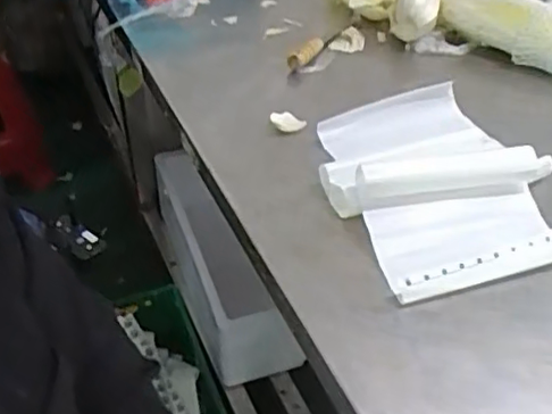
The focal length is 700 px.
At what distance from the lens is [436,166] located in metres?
0.80

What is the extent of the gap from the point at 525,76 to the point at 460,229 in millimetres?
382

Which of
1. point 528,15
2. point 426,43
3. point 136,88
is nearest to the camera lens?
point 528,15

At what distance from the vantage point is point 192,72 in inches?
45.65

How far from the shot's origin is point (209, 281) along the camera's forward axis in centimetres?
147.3

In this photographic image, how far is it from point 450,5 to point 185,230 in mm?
776

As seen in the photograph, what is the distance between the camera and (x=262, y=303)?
134.2 centimetres

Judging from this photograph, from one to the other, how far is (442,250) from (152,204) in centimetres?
119.1

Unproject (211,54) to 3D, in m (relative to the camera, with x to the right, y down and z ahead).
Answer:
(-0.113, -0.269, 1.226)

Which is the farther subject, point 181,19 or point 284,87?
point 181,19

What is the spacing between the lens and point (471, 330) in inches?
27.55

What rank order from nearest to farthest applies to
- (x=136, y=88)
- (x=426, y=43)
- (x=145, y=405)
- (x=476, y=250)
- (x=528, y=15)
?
1. (x=145, y=405)
2. (x=476, y=250)
3. (x=528, y=15)
4. (x=426, y=43)
5. (x=136, y=88)

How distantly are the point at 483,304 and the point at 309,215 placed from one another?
227 millimetres

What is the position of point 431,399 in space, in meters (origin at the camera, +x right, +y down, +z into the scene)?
(0.141, 0.175, 0.636)

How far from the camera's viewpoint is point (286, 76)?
1.12 metres

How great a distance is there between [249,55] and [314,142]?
310 mm

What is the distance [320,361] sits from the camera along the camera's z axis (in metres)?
0.70

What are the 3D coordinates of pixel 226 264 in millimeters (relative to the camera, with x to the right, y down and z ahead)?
(-102, 119, 1439)

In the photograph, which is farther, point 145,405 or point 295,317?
point 295,317

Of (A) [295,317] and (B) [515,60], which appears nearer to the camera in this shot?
(A) [295,317]

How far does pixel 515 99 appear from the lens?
1067 millimetres

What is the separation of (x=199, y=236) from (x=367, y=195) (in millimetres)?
783

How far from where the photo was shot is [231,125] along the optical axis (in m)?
1.01
